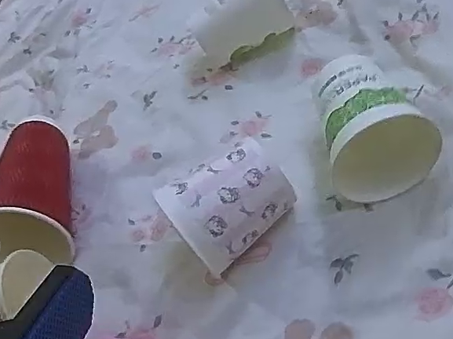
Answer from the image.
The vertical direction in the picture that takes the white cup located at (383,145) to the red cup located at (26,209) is down.
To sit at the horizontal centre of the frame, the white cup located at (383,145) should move left.
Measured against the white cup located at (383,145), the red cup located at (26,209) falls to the left in the image.
